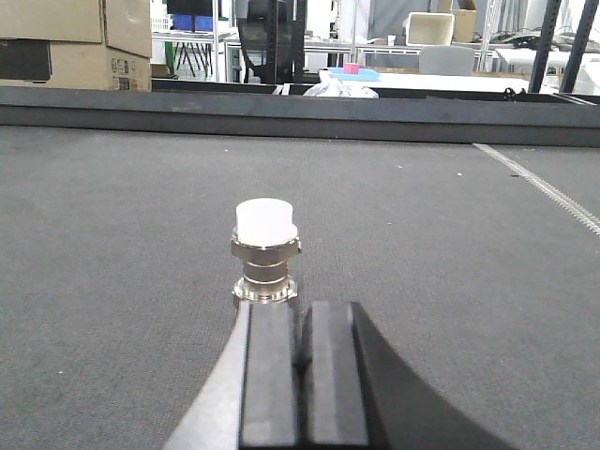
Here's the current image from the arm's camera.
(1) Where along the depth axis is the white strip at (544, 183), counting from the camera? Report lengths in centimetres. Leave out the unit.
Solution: 72.5
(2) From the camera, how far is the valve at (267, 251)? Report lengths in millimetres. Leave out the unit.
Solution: 330
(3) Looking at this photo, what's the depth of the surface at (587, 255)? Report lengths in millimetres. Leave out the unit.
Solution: 502
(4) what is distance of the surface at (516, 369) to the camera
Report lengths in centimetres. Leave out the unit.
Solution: 33.5
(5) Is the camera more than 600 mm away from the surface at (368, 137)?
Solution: Yep.
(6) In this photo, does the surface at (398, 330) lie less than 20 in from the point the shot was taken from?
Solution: Yep.
